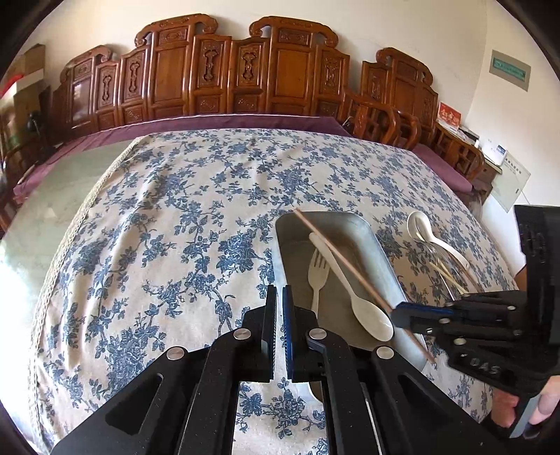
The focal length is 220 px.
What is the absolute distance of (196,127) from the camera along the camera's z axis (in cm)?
86.5

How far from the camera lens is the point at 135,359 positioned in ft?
0.525

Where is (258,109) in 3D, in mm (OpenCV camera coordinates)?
(-120, -741, 1074)

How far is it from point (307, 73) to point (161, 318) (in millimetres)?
1335

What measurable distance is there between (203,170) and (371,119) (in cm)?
85.0

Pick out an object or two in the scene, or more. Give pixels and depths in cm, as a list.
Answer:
- white spoon [350,287]: 23.9 cm
- white fork [317,277]: 25.3 cm

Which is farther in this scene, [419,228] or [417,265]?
[419,228]

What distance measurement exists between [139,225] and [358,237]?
0.321 meters

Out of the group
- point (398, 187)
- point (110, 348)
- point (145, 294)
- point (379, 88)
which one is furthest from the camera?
point (379, 88)

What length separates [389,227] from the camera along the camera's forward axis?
0.347m

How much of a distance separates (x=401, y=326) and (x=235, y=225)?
245 mm

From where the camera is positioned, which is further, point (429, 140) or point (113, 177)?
point (429, 140)

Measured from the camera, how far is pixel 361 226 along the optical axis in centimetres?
26.9

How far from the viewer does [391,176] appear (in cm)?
49.1

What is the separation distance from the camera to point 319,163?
18.46 inches

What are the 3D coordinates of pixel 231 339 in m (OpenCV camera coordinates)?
(-0.018, 0.039, 0.075)

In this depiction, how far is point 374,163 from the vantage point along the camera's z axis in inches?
20.74

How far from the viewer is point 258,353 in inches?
2.90
